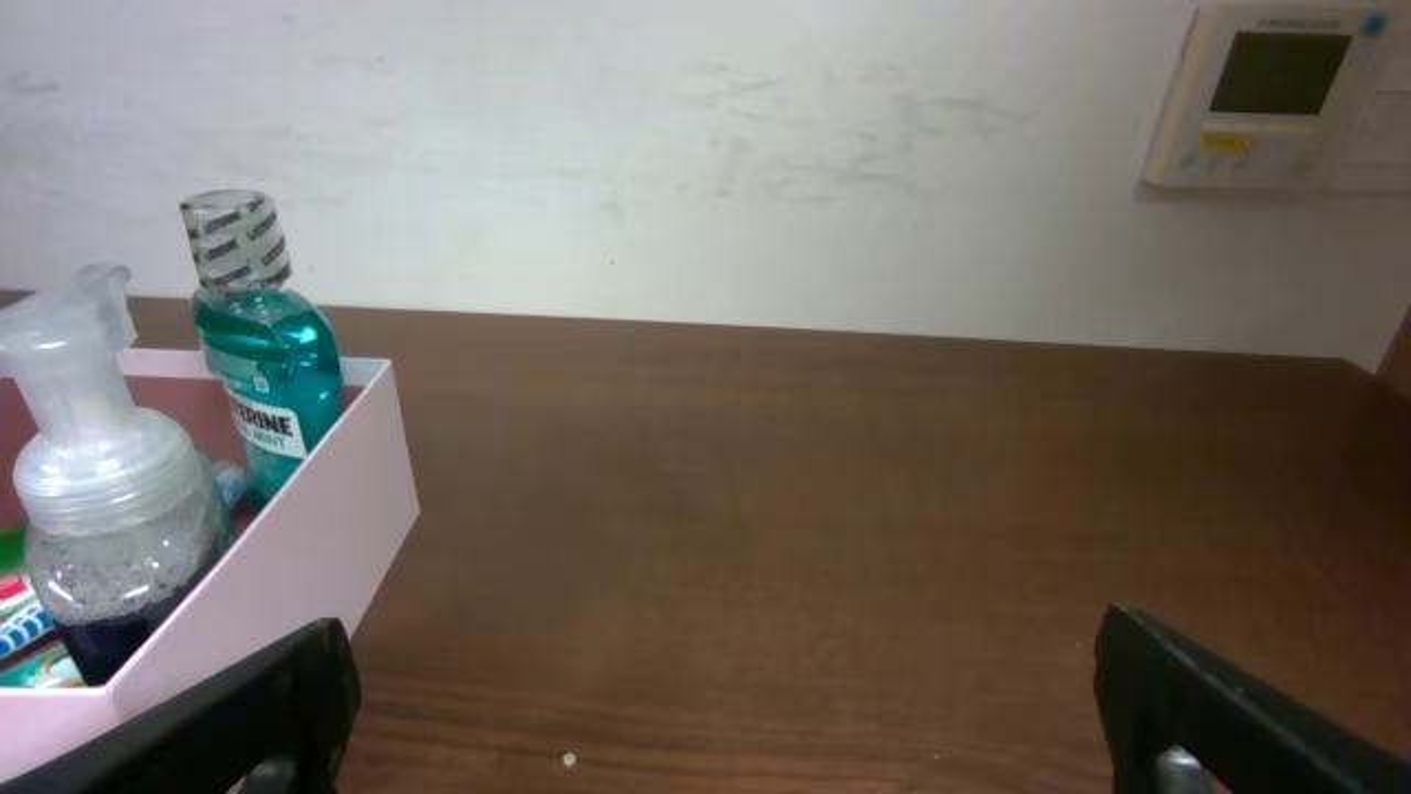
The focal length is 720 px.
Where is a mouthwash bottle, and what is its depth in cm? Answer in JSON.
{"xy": [261, 329], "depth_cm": 29.2}
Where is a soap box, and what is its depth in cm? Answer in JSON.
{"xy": [305, 563], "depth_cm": 27.4}
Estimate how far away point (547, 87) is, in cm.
54.0
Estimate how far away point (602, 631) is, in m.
0.322
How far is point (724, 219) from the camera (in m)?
0.585
